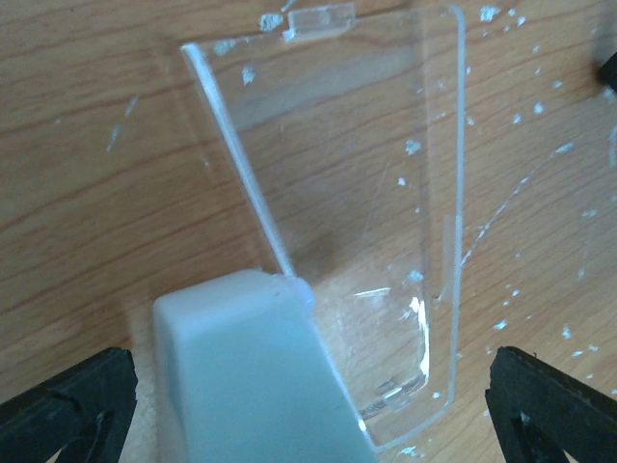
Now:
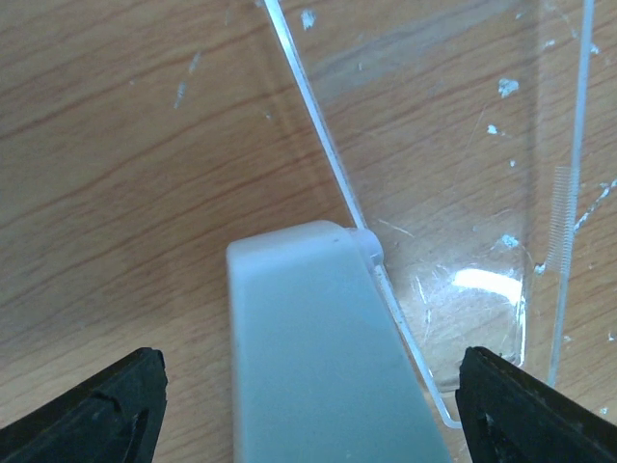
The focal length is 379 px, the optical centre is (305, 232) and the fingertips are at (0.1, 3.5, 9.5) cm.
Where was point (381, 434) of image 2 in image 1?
out of view
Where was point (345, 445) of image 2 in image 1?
out of view
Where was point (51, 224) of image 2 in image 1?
out of view
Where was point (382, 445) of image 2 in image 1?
out of view
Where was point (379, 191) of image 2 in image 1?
[308, 236]
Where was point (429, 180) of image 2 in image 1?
[352, 225]
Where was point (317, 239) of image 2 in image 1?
[258, 293]
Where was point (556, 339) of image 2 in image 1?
[452, 357]
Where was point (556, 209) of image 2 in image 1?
[446, 250]
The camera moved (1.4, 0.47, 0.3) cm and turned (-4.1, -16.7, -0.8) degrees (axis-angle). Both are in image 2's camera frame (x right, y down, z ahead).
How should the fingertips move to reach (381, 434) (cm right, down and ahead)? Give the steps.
Same point in image 1: out of view, so can't triangulate
Estimated depth ≈ 7.6 cm
Right of the camera = (x − centre x) × depth / focal length = (381 − 305) × 7.6 / 379 = 1.5 cm
Down from the camera = (y − centre y) × depth / focal length = (434 − 232) × 7.6 / 379 = 4.1 cm
From the fingertips = (right, down, depth) − fingertips = (1.5, 4.1, 7.6) − (0.1, 3.5, 9.5) = (1.4, 0.6, -1.9) cm
If I closed now, would that point be between the fingertips? yes
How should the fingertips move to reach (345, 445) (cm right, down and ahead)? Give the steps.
Same point in image 1: out of view, so can't triangulate
Estimated depth ≈ 7.5 cm
Right of the camera = (x − centre x) × depth / focal length = (345 − 305) × 7.5 / 379 = 0.8 cm
Down from the camera = (y − centre y) × depth / focal length = (445 − 232) × 7.5 / 379 = 4.2 cm
From the fingertips = (right, down, depth) − fingertips = (0.8, 4.2, 7.5) − (0.1, 3.5, 9.5) = (0.7, 0.7, -2.0) cm
If I closed now, would that point be between the fingertips? yes
